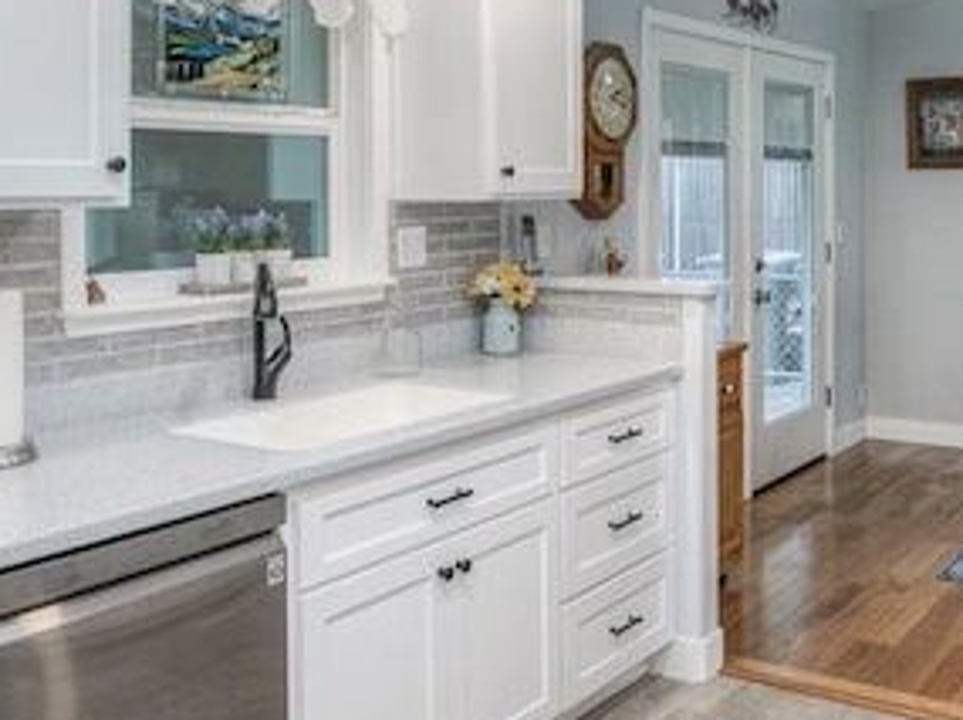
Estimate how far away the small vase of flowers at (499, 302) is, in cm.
350.6
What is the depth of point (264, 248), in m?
3.02
